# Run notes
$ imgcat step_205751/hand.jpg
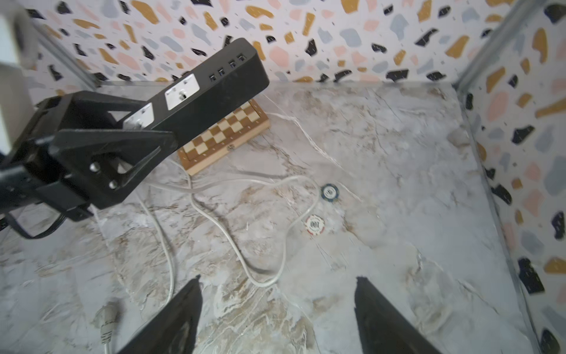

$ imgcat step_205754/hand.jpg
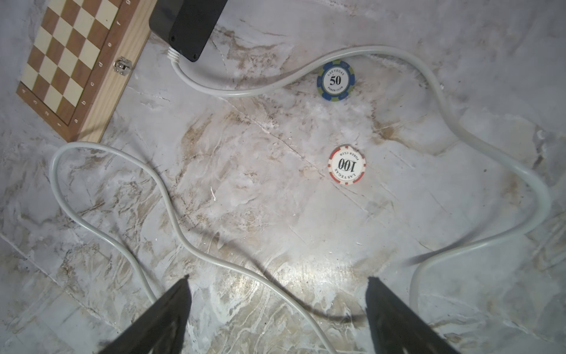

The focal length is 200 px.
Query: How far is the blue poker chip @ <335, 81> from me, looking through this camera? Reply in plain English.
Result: Depth: 21.5 cm.
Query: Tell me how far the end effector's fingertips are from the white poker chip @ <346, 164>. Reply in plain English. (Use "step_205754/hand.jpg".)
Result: Looks like 15.7 cm.
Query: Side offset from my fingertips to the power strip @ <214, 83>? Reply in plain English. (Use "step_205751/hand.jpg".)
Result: Best guess: 5.5 cm left.
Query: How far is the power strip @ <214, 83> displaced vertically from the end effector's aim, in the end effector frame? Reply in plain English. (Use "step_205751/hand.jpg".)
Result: Offset is 7.8 cm up.
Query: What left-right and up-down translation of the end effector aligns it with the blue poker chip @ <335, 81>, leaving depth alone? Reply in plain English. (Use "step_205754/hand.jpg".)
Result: Move the gripper 6.0 cm right and 7.8 cm up.
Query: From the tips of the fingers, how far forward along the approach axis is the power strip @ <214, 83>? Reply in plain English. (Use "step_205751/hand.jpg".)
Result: 11.6 cm more.
